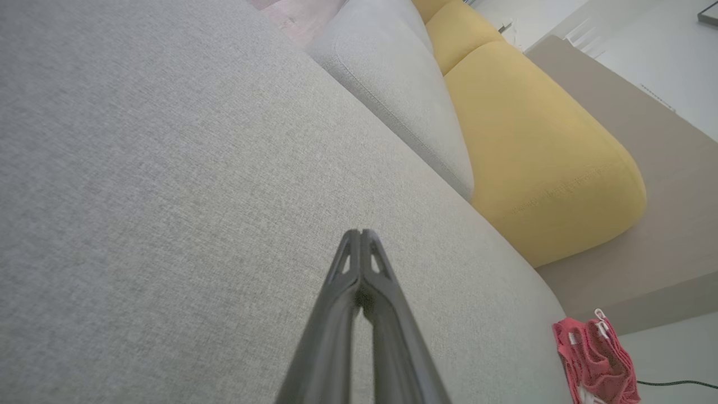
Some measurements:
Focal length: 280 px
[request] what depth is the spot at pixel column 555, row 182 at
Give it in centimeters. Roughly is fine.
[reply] 68 centimeters.
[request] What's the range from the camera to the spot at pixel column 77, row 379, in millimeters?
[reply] 103 millimeters.
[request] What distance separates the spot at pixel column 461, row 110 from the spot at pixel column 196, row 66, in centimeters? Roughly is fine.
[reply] 116 centimeters.
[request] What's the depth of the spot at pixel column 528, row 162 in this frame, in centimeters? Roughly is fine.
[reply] 76 centimeters.
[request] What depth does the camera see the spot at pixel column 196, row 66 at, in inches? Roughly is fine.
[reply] 9 inches.
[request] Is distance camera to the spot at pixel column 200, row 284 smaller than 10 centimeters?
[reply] No.
